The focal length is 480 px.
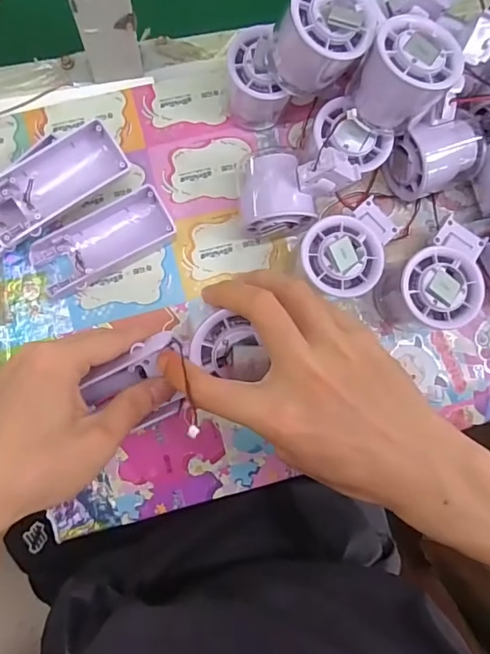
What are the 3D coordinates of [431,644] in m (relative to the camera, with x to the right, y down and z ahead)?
(0.120, 0.207, 0.348)

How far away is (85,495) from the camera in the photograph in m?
0.37

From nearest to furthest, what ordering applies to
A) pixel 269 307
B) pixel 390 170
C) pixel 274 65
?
pixel 269 307 < pixel 274 65 < pixel 390 170

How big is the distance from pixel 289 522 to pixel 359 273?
0.28 meters

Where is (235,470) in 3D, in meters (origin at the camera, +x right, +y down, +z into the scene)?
(-0.009, 0.111, 0.388)

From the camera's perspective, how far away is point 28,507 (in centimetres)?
24.0

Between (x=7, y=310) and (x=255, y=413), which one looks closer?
(x=255, y=413)

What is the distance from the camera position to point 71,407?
24.6 cm

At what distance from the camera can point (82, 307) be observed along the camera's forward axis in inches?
14.63

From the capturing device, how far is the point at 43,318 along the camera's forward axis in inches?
14.39

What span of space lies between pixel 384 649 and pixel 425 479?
0.532 ft

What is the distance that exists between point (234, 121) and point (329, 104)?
82mm

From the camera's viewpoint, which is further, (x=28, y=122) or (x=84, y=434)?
(x=28, y=122)

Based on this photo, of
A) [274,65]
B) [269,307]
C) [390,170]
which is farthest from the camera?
[390,170]

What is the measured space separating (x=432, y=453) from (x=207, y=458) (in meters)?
0.18

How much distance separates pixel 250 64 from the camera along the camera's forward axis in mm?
347

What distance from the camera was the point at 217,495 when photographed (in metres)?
0.39

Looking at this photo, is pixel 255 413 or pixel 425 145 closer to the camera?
pixel 255 413

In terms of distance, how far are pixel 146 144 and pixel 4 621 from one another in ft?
3.68

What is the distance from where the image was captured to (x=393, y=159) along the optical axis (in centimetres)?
39.1

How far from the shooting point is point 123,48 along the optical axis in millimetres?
370

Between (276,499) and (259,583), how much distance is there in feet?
0.31

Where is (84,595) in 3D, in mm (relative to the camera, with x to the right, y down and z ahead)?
(-158, 261, 478)
